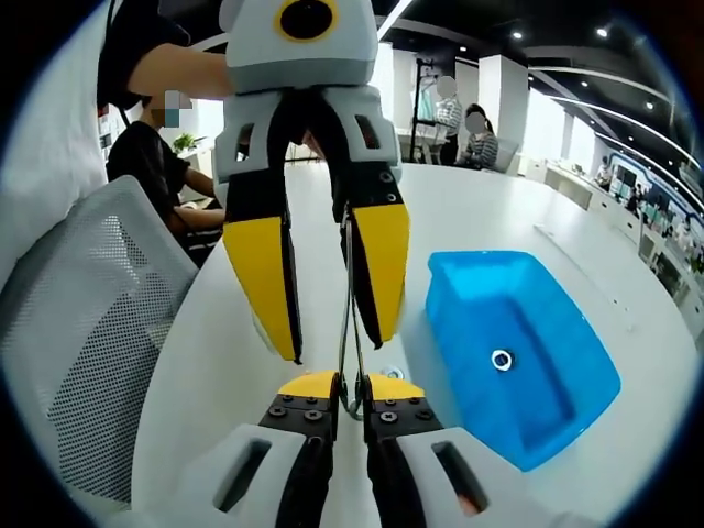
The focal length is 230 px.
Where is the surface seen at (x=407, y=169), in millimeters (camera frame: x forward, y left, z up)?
(615, -156, 285)

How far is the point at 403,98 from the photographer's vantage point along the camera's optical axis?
3200 millimetres

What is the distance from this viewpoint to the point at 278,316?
0.222 feet

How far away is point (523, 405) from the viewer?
0.376 ft

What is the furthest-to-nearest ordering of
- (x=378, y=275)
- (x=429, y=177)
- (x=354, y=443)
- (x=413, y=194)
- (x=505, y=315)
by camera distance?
(x=429, y=177) > (x=413, y=194) > (x=505, y=315) > (x=354, y=443) > (x=378, y=275)

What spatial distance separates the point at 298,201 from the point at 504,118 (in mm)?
4313

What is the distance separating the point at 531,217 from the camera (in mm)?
401

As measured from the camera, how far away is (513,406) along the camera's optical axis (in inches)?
4.57

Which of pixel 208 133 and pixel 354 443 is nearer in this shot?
pixel 354 443

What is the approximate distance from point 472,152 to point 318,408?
2365 mm

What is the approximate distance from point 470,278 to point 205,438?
24.5 cm

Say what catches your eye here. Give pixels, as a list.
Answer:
- small washer [389, 373]
- container [549, 385]
- mesh chair [88, 331]

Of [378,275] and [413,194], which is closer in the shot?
[378,275]

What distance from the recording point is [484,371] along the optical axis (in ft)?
0.34

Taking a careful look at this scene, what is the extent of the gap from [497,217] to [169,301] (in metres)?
0.53

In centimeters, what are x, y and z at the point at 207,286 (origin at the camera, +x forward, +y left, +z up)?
(22.2, 16.2, -2.0)

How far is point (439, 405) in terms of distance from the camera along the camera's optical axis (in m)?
0.13

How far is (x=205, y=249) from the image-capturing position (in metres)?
0.69
